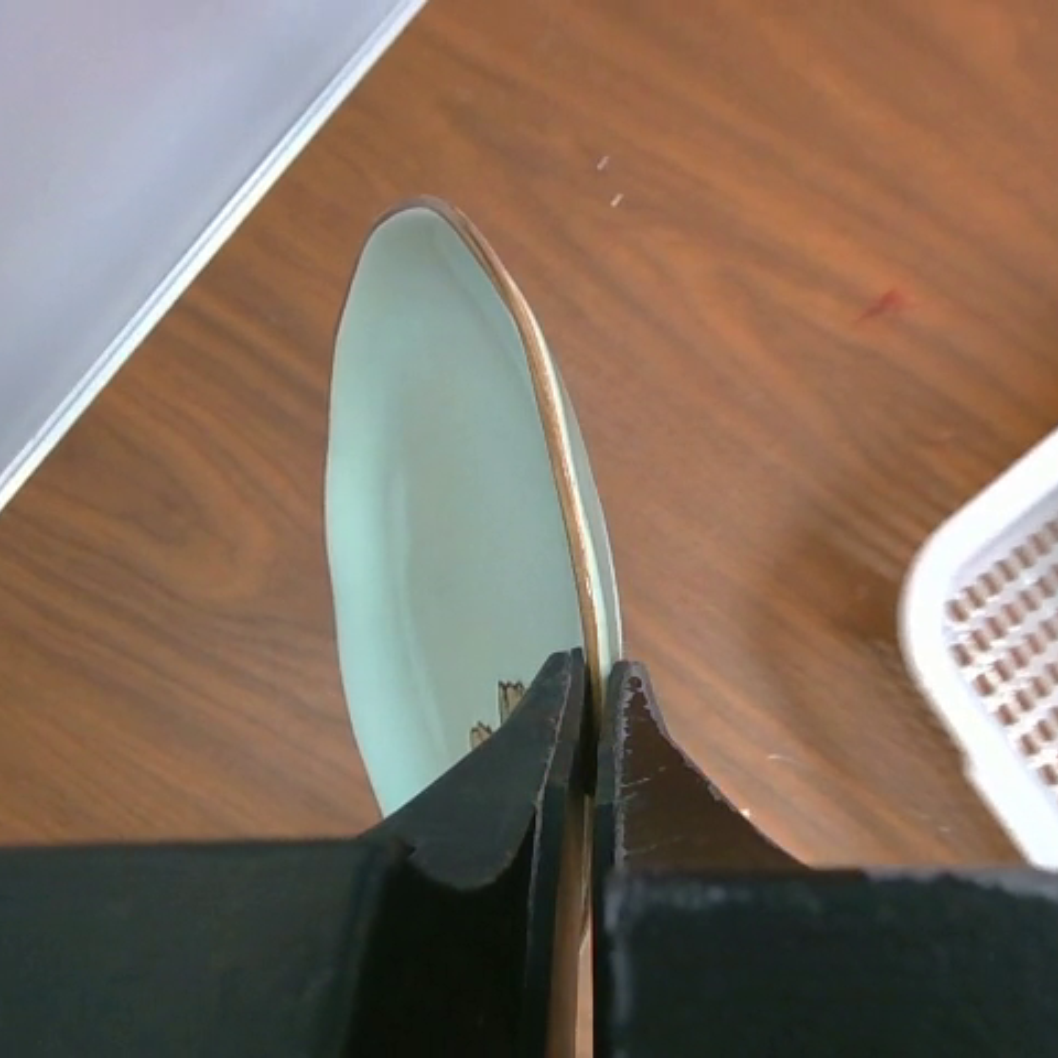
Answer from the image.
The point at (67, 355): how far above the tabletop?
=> Its height is 0 mm.
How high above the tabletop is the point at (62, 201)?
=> Its height is 32 mm.
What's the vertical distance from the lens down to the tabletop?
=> It's 351 mm up.
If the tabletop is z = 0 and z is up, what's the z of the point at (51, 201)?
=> It's 36 mm up.
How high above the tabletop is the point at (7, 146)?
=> It's 63 mm up.
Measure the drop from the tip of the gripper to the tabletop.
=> The drop is 201 mm.
